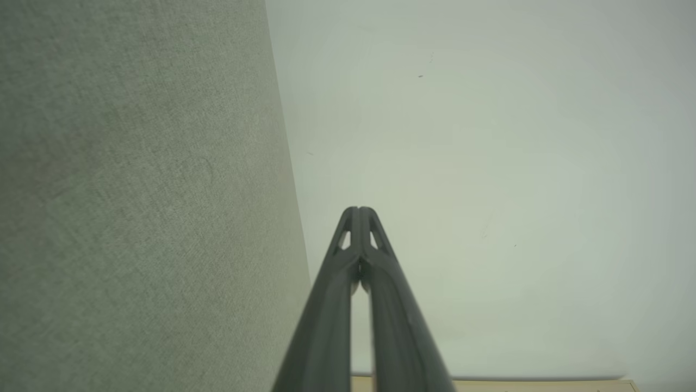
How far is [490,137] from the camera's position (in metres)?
0.522

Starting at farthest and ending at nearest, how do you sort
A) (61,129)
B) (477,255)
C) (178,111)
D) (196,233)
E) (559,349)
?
(559,349)
(477,255)
(196,233)
(178,111)
(61,129)

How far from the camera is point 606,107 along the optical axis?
0.465 m

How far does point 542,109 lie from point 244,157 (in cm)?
54.3

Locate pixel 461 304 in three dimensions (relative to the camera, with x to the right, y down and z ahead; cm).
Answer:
(33.5, 28.6, 75.8)

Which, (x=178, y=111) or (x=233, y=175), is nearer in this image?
(x=178, y=111)

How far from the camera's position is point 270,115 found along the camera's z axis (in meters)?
0.348

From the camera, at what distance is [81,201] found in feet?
0.375

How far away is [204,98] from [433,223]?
55.5 cm

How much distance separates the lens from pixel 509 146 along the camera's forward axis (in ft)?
1.723

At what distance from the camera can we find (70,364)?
0.113 m

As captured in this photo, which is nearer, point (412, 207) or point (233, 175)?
point (233, 175)

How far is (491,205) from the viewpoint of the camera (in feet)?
1.957

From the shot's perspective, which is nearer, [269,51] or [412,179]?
[269,51]

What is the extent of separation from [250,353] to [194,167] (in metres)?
0.221

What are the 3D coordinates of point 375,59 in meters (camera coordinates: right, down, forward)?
(0.054, -0.292, 0.507)

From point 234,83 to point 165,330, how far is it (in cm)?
21.2

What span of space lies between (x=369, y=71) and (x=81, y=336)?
551 millimetres

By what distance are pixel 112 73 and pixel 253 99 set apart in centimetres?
17.5

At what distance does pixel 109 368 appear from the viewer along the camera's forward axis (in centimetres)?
13.1

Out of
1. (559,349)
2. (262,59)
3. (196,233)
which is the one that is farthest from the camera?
(559,349)

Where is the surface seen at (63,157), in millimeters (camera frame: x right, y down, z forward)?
(-124, -22, 106)

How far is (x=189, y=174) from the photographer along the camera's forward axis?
182 mm
